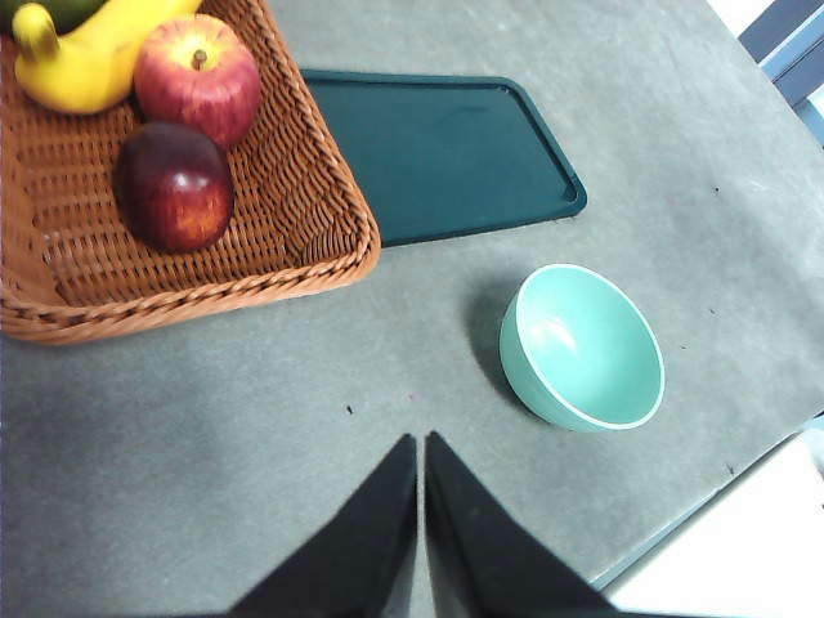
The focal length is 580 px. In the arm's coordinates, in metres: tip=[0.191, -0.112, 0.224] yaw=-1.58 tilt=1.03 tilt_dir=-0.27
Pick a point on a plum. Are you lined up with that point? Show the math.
Plum: at (175, 186)
Where the gripper would land if it went straight down: (255, 605)
Gap right in the picture ≈ -0.082 m
Gap up in the picture ≈ 0.172 m
Picture right, in the arm's axes = (cos(yaw), sin(yaw)) = (cos(-1.58), sin(-1.58)) = (-0.009, -1.000)
Picture up, in the arm's axes = (-sin(yaw), cos(yaw)) = (1.000, -0.009)
Move = gap right × picture right + gap up × picture up = -0.082 × (-0.009, -1.000) + 0.172 × (1.000, -0.009) = (0.173, 0.080) m
Goal = tip + move = (0.191, -0.112) + (0.173, 0.080) = (0.364, -0.032) m
Distance to move = √(0.173² + 0.080²) = 0.191 m
Lined up (within 0.02 m)? 0.191 ≥ 0.02, so no
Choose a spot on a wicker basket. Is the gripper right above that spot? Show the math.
Wicker basket: at (304, 245)
Where the gripper would land if it went straight down: (255, 605)
Gap right in the picture ≈ -0.008 m (measured in the arm's xy plane; from this camera angle, the point appears right of the landing spot)
Gap up in the picture ≈ 0.197 m
Picture right, in the arm's axes = (cos(yaw), sin(yaw)) = (cos(-1.58), sin(-1.58)) = (-0.009, -1.000)
Picture up, in the arm's axes = (-sin(yaw), cos(yaw)) = (1.000, -0.009)
Move = gap right × picture right + gap up × picture up = -0.008 × (-0.009, -1.000) + 0.197 × (1.000, -0.009) = (0.197, 0.006) m
Goal = tip + move = (0.191, -0.112) + (0.197, 0.006) = (0.388, -0.106) m
Distance to move = √(0.197² + 0.006²) = 0.197 m
Lined up (within 0.02 m)? 0.197 ≥ 0.02, so no
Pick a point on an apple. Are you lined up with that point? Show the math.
Apple: at (198, 77)
Where the gripper would land if it went straight down: (255, 605)
Gap right in the picture ≈ -0.086 m
Gap up in the picture ≈ 0.245 m
Picture right, in the arm's axes = (cos(yaw), sin(yaw)) = (cos(-1.58), sin(-1.58)) = (-0.009, -1.000)
Picture up, in the arm's axes = (-sin(yaw), cos(yaw)) = (1.000, -0.009)
Move = gap right × picture right + gap up × picture up = -0.086 × (-0.009, -1.000) + 0.245 × (1.000, -0.009) = (0.246, 0.084) m
Goal = tip + move = (0.191, -0.112) + (0.246, 0.084) = (0.437, -0.028) m
Distance to move = √(0.246² + 0.084²) = 0.260 m
Lined up (within 0.02 m)? 0.260 ≥ 0.02, so no
